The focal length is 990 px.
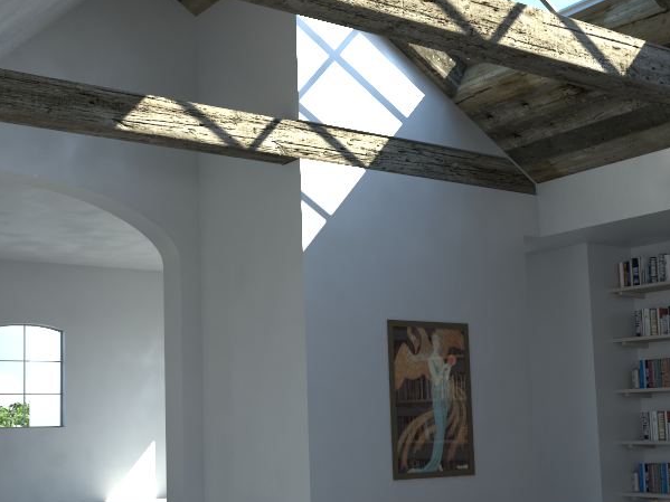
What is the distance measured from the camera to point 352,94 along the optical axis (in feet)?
22.0

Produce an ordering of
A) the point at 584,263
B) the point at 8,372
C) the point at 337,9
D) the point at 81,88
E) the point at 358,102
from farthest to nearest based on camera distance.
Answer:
the point at 8,372
the point at 584,263
the point at 358,102
the point at 81,88
the point at 337,9

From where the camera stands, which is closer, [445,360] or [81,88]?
[81,88]

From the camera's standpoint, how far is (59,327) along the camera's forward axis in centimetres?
1187

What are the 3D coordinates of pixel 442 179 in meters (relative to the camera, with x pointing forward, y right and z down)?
(7.12, 0.75, -0.50)

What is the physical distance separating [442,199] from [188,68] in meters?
2.13

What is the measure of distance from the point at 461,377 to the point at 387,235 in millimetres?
1128

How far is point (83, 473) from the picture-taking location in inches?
462

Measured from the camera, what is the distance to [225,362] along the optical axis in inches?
270

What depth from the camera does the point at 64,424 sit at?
11728 mm

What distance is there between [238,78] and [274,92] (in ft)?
1.61

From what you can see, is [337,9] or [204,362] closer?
[337,9]

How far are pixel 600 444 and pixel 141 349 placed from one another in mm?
6577

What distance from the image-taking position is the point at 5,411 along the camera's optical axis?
37.3ft

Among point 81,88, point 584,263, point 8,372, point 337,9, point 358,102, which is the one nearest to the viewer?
point 337,9

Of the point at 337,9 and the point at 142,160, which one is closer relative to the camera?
the point at 337,9

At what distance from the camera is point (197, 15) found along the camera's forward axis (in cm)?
754

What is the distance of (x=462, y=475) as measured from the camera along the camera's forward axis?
6771 mm

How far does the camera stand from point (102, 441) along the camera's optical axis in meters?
12.0

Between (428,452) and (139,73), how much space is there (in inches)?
133

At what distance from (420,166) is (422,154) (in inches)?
3.6

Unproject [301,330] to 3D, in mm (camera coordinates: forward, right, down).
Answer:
(6192, -210, 497)

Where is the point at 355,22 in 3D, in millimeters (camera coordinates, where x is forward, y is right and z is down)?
(4295, 80, -962)
